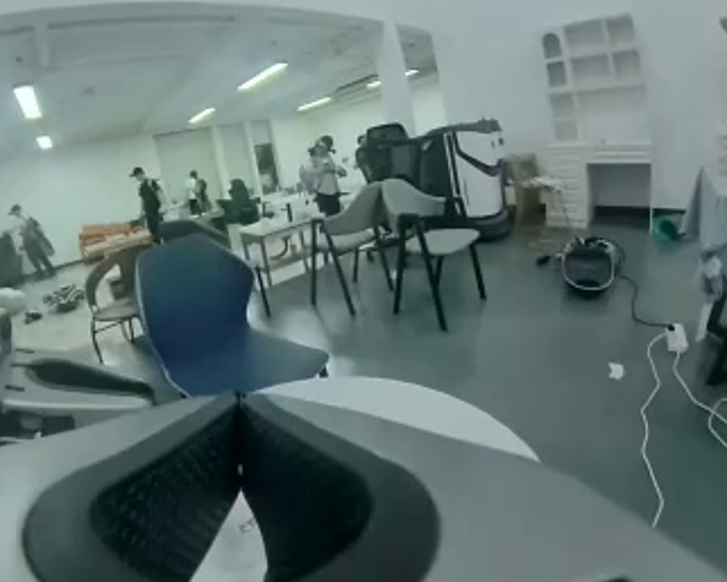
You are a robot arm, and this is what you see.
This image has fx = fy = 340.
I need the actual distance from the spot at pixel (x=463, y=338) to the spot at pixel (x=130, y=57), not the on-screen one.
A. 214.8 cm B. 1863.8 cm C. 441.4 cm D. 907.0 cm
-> C
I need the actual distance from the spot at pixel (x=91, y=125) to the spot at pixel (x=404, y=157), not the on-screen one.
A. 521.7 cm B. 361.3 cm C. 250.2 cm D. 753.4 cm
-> A
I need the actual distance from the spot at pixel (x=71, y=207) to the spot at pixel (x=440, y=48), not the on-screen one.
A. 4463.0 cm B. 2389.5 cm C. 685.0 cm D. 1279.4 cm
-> C
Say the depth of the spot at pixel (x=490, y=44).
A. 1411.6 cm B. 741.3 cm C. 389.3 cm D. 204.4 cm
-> C
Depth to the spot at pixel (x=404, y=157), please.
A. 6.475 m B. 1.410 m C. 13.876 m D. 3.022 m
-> D
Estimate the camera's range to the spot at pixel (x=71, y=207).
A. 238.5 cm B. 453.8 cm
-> B
